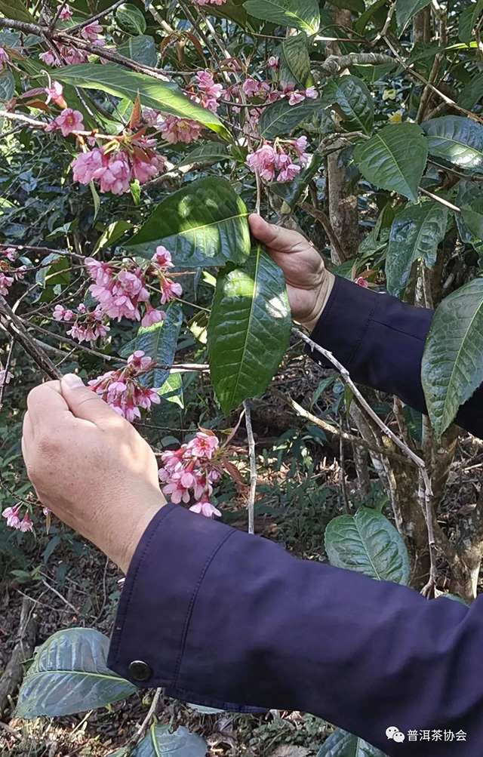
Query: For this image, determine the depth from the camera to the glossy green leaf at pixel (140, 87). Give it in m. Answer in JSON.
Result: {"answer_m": 0.640}
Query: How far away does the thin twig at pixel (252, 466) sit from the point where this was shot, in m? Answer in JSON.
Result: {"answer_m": 0.772}
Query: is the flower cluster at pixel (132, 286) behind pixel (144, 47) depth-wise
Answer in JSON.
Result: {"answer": false}
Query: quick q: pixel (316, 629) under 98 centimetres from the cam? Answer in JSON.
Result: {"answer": true}
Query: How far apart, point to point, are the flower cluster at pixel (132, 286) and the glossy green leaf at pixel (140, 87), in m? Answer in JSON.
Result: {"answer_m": 0.153}
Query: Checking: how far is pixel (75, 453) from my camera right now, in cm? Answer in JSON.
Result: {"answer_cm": 60.9}
